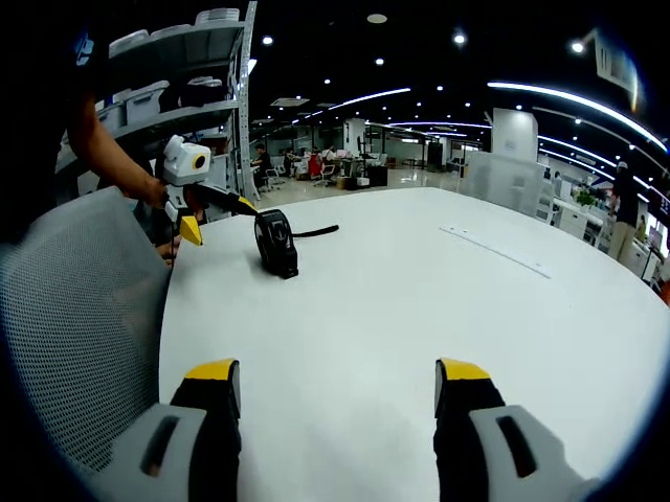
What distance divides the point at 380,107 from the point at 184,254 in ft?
21.791

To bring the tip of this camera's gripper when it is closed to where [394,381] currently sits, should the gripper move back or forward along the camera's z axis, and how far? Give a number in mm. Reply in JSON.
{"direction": "forward", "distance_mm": 41}

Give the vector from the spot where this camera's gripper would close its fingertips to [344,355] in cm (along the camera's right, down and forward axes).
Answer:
(0.1, 2.9, 7.0)

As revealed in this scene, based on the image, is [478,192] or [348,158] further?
[348,158]

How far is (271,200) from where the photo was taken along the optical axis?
4021 mm

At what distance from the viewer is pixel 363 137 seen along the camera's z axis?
17.454 ft

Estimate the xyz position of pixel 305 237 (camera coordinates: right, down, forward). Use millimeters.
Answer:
(-69, -42, 449)

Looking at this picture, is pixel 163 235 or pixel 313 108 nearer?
pixel 163 235

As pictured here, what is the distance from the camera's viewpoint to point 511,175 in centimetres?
78.4

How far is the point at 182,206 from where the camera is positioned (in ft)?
0.834

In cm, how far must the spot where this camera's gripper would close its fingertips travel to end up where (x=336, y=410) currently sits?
5.9

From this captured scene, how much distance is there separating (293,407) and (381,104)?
685.5 cm

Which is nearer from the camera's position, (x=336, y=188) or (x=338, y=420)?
(x=338, y=420)

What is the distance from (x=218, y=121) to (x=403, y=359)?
1.569 meters

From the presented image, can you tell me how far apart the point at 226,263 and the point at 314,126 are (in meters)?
6.365

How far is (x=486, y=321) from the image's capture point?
21.8cm

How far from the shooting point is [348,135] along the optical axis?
5474mm

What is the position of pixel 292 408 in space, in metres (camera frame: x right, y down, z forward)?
(-0.037, 0.119, 0.144)

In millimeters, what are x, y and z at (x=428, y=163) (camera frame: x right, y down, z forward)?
(2496, -2648, 5430)

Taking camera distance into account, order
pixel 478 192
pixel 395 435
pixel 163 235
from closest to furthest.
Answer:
pixel 395 435 < pixel 163 235 < pixel 478 192

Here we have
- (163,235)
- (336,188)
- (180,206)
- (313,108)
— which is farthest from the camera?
(313,108)

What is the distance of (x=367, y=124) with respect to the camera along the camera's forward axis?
535.1 cm

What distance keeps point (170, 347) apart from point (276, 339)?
13.2cm

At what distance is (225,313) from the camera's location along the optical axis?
0.801 ft

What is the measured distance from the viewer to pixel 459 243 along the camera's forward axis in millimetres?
423

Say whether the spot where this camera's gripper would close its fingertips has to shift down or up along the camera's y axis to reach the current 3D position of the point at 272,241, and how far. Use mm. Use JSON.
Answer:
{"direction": "up", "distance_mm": 87}

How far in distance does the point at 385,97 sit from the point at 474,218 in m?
5.838
